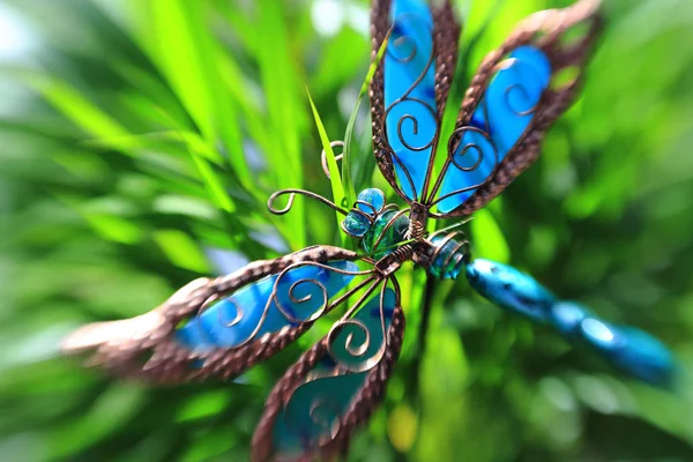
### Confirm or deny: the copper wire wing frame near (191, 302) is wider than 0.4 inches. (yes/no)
Yes.

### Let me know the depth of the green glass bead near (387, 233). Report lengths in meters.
About 0.188 meters.

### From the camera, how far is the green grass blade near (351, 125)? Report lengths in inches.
About 7.2 inches.

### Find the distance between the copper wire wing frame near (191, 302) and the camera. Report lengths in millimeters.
About 172 millimeters.

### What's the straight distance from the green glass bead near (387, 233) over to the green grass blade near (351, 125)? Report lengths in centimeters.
About 2.9 centimeters.

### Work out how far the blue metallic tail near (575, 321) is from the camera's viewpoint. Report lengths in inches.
About 7.6 inches.

